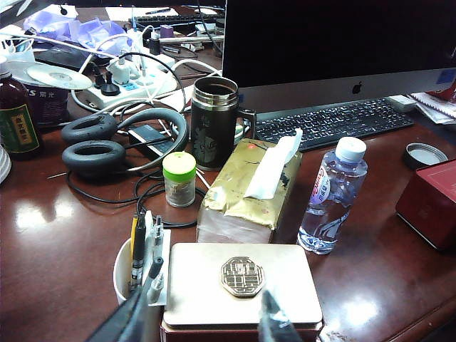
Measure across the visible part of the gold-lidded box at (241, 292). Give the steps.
Physical size ≈ 14.7 cm
Opposite edges: (169, 292), (315, 292)
Size in the image = 315 - 169 = 146 px
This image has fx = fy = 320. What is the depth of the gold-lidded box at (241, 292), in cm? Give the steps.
Depth = focal length × physical size / size in the image = 320 × 14.7 / 146 = 32.2 cm
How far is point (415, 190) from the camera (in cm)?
50.8
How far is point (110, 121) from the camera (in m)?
0.608
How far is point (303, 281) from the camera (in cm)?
33.7
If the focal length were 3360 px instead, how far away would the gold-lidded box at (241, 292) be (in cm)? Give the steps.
Depth = focal length × physical size / size in the image = 3360 × 14.7 / 146 = 338.3 cm
